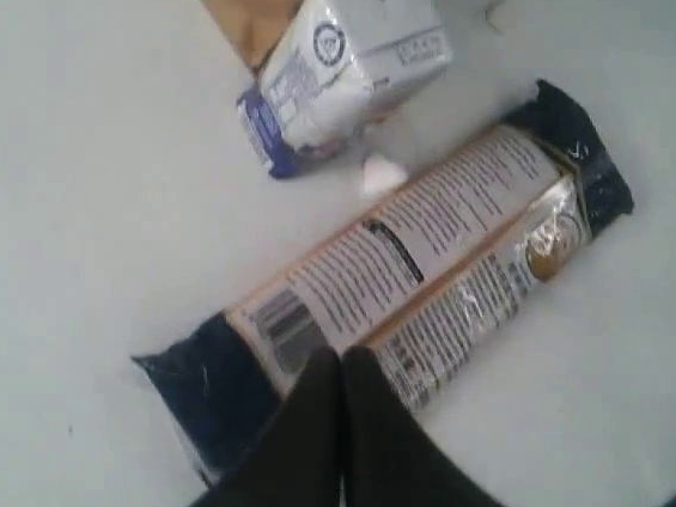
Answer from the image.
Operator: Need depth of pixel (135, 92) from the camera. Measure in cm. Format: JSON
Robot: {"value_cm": 27.0}
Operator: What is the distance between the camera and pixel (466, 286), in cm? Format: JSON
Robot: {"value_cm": 27.9}
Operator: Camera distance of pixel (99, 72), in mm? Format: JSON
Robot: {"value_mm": 265}
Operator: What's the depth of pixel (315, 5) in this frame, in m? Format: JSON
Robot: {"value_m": 0.192}
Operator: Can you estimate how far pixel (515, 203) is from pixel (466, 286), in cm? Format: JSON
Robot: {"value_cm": 5.5}
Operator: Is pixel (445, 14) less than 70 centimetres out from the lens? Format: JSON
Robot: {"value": true}
